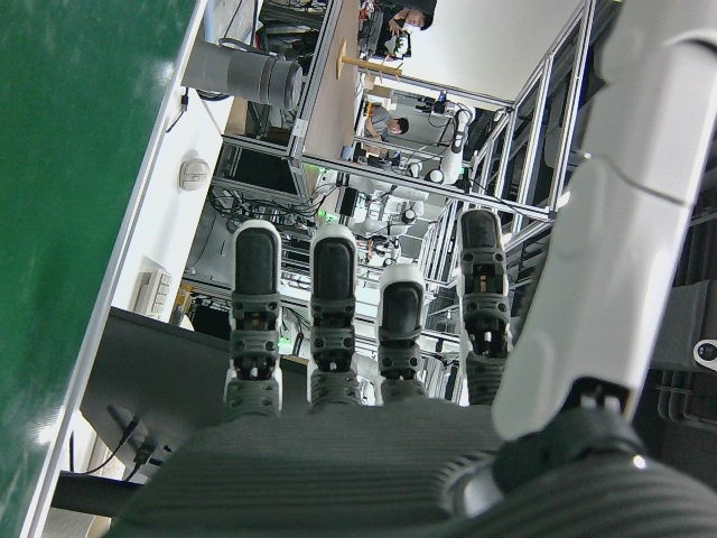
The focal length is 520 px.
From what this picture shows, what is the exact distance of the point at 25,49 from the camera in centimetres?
16.3

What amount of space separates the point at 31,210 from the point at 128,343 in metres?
0.322

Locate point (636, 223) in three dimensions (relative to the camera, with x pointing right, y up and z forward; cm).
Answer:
(3.9, 0.7, 7.2)

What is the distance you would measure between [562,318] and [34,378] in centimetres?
21.5

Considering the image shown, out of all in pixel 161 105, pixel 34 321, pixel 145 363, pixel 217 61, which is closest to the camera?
pixel 34 321

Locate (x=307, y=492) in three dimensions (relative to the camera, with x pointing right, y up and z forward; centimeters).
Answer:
(-0.8, -3.3, 7.9)

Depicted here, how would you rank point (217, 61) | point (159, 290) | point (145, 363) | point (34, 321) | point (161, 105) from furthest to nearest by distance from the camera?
point (159, 290), point (217, 61), point (145, 363), point (161, 105), point (34, 321)

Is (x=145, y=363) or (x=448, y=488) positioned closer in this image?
(x=448, y=488)

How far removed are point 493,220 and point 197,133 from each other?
0.992 m

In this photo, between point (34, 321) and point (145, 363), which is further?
point (145, 363)

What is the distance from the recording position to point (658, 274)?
0.240 feet

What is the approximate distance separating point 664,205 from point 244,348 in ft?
0.514

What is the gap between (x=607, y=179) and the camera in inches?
2.94

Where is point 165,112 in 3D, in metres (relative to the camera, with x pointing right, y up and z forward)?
(-0.101, 0.083, 0.270)

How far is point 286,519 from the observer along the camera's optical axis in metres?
0.076

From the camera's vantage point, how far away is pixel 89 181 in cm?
21.6

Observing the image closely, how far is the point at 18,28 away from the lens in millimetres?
158

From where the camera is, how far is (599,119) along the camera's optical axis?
78 mm

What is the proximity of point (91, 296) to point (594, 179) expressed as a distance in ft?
0.754

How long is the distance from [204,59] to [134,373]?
0.510m

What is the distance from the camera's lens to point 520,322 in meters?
0.090

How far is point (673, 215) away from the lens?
0.072 metres

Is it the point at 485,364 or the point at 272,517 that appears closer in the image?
the point at 272,517
